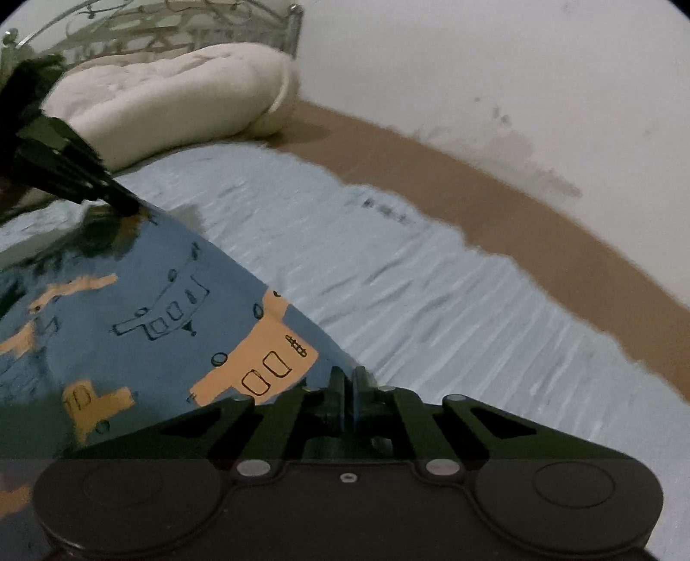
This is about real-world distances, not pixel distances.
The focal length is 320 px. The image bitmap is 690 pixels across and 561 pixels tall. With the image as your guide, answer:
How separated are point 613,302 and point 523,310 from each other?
1.417ft

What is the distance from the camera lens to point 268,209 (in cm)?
39.5

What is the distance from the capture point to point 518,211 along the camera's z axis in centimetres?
76.4

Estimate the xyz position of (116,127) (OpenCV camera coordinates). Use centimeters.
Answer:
(-39.0, -28.2, 37.7)

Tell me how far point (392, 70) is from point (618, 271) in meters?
1.128

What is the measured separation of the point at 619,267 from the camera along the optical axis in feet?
2.229

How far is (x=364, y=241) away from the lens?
372 millimetres

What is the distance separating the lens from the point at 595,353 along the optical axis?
266 mm

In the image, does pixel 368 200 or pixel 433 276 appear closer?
pixel 433 276

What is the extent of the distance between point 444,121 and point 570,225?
614 millimetres

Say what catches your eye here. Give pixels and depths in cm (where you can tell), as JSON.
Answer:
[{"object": "metal headboard", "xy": [130, 20]}, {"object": "pants", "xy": [142, 310]}, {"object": "stained white wall", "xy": [518, 87], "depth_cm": 82.3}, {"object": "cream pillow", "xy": [171, 99], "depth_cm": 44.9}, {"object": "sheet", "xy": [409, 280], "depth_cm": 32.6}]

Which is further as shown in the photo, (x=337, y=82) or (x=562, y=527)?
(x=337, y=82)

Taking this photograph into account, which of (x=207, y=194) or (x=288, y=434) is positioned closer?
(x=288, y=434)

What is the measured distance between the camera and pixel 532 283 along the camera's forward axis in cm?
35.7

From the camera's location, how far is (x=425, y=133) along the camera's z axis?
1151 millimetres

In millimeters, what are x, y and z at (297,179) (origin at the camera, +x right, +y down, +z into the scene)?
(-83, -184, 483)

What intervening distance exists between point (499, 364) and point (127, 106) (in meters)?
0.652

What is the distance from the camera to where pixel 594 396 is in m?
0.224
